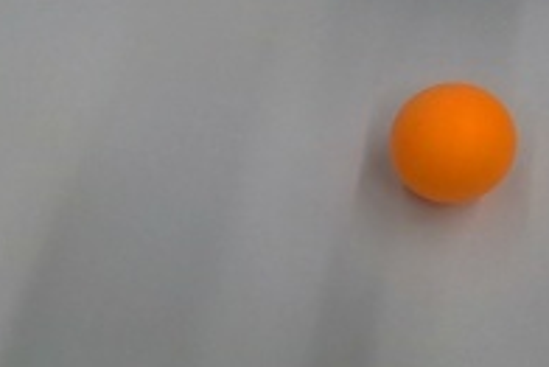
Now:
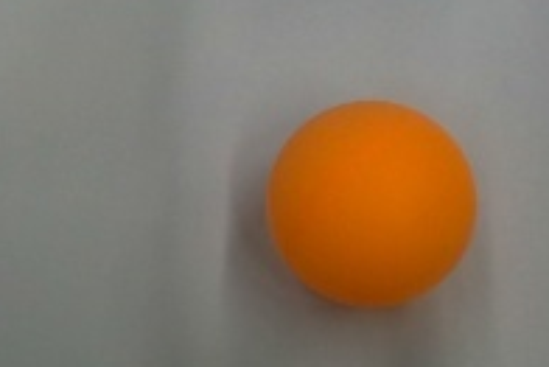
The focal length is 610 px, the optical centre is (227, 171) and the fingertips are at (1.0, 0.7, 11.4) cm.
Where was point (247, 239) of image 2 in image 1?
[372, 169]
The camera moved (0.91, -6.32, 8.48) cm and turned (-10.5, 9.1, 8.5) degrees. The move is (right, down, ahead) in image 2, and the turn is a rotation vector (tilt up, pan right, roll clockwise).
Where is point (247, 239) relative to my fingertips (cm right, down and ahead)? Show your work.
Same point in image 1: (372, 169)
Lens distortion: small
Corrected for the turn = (372, 169) rotated by (10.5, -9.1, -8.5) degrees = (264, 43)
Shift in y = 43 - 239 = -196 px
Pixels from centre = 43 - 171 = -128 px
Depth = (focal length * move down - pixels from centre * move ahead) / shift = (610 * (-6.32) - (-128) * 8.48) / (-196) = (-3855.2 - (-1085.44)) / (-196) = -2769.76 / (-196) = 14.1 cm
Right of the camera = (x - centre x) * depth / focal length = (247 - 227) * 14.1 / 610 = 0.5 cm
Down from the camera = (y - centre y) * depth / focal length = (239 - 171) * 14.1 / 610 = 1.6 cm
From the fingertips = (right, down, depth) - fingertips = (0.5, 1.6, 14.1) - (1.0, 0.7, 11.4) = (-0.5, 0.9, 2.7) cm
Between the fingers? no
